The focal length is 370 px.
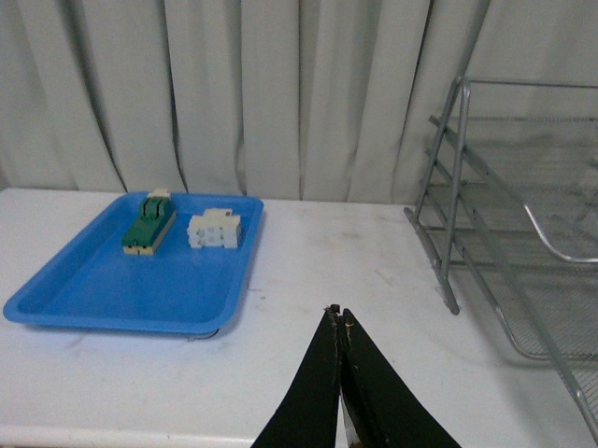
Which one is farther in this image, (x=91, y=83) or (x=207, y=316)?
(x=91, y=83)

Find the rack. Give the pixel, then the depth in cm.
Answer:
(452, 224), 48.3 cm

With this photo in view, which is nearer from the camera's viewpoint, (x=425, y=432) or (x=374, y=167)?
(x=425, y=432)

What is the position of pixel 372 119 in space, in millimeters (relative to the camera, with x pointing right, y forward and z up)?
(120, 610, 180)

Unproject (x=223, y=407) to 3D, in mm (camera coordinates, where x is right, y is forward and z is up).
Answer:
(-72, 357, -171)

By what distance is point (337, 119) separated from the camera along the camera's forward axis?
2.050 ft

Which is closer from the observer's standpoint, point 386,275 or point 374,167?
point 386,275

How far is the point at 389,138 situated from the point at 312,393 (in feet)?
1.99

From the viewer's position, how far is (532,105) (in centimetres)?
58.6

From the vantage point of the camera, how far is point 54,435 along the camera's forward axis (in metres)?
0.34

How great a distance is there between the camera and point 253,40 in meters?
0.55

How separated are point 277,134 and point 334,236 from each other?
19.8cm

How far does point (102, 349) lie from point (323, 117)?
1.503ft

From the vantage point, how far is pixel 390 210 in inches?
27.55

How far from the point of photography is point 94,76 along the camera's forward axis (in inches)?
24.39

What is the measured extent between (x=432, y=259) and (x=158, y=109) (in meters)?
0.51

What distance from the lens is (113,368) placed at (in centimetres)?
39.3

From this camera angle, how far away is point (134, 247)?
0.56 m
